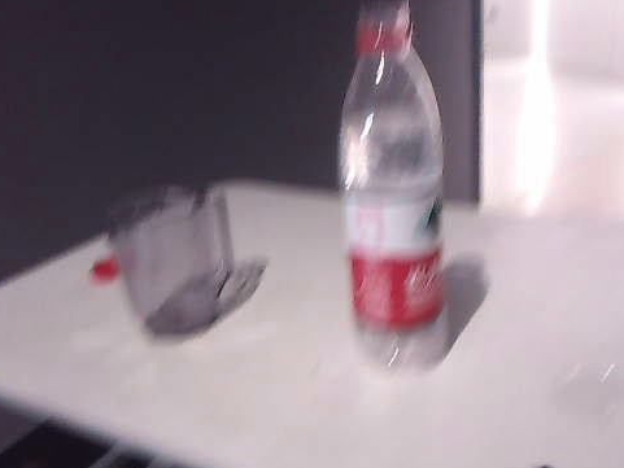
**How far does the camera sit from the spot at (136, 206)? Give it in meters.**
0.504

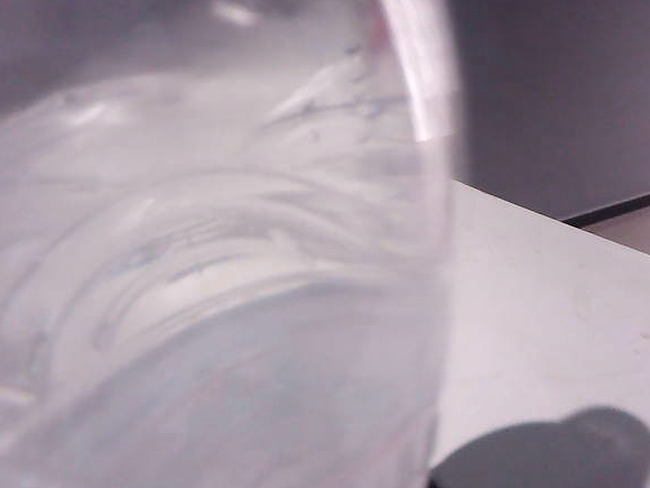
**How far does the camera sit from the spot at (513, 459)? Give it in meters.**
0.213

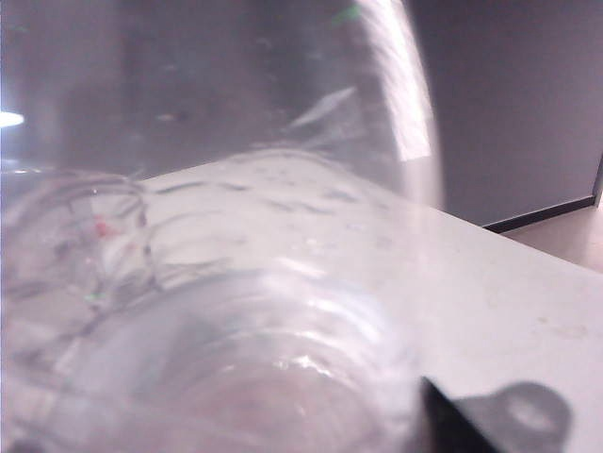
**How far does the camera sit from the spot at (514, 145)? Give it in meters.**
1.675

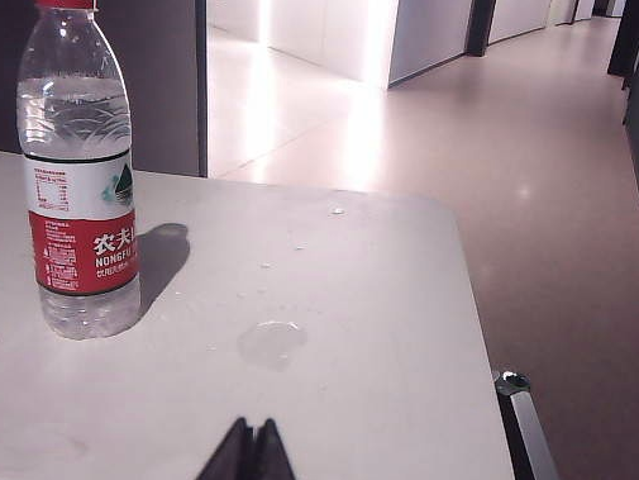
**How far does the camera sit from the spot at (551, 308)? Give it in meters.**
2.021

